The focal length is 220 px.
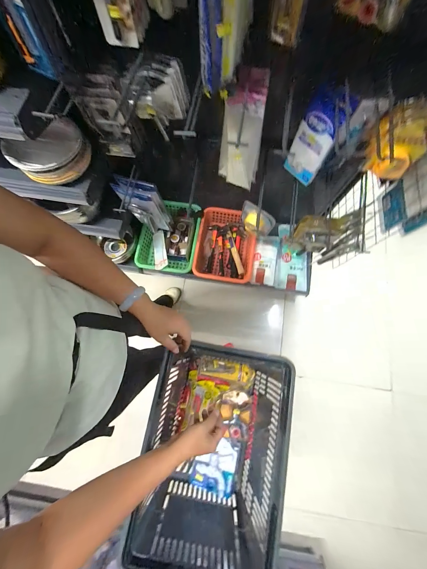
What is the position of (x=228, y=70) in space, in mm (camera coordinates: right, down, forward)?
(27, -382, 392)

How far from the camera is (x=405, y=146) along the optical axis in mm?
499

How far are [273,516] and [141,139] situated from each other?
96.7 centimetres

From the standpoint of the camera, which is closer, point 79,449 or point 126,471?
point 126,471

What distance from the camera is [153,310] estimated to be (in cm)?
42.3

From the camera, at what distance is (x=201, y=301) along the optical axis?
4.111ft

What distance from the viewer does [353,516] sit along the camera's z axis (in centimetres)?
94.5

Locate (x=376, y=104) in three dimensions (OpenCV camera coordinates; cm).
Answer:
(33.9, -37.5, 45.6)

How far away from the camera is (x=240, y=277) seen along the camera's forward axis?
1053mm

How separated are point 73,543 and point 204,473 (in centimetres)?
44.7

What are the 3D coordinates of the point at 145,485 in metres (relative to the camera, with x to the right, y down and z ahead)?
(-0.108, 0.322, 0.352)

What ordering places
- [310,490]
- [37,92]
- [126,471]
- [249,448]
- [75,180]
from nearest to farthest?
[126,471]
[37,92]
[75,180]
[249,448]
[310,490]

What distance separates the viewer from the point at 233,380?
692mm

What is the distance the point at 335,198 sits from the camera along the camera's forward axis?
980 mm

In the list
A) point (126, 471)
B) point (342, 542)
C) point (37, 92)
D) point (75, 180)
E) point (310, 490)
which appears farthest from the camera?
point (310, 490)

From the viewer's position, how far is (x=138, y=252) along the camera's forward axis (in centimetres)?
103.5

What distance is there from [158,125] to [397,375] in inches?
57.22

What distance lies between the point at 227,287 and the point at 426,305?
959mm

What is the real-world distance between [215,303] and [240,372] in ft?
1.93

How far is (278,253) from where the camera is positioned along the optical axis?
1096 mm

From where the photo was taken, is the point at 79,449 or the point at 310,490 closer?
the point at 79,449

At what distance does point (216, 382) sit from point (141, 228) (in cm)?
74.2

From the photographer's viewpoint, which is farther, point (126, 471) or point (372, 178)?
point (372, 178)
